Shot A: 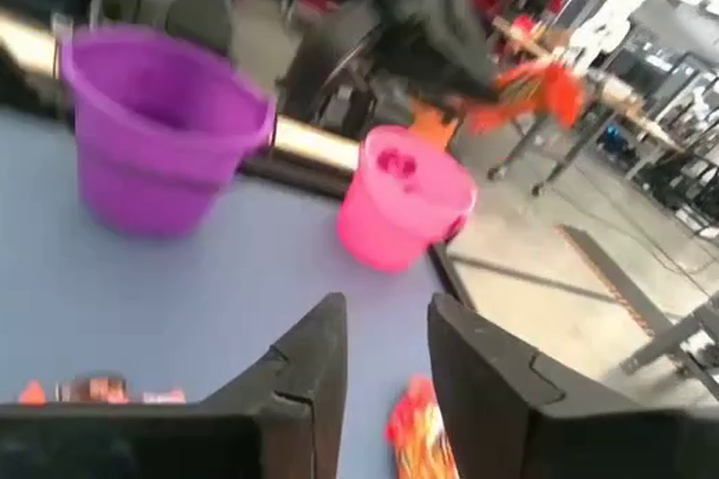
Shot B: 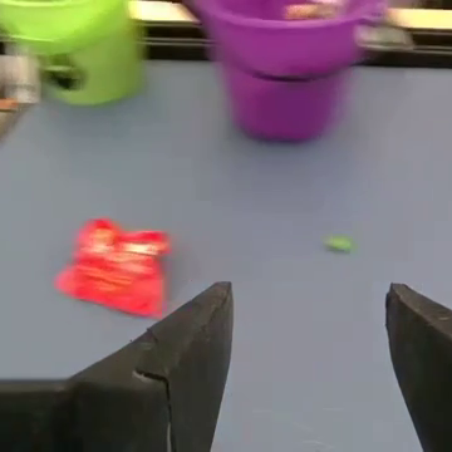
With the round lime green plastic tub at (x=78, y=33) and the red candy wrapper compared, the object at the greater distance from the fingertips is the round lime green plastic tub.
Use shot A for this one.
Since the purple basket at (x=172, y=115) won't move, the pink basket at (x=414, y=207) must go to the left in the image to meet it.
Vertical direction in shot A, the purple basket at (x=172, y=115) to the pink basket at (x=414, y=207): down.
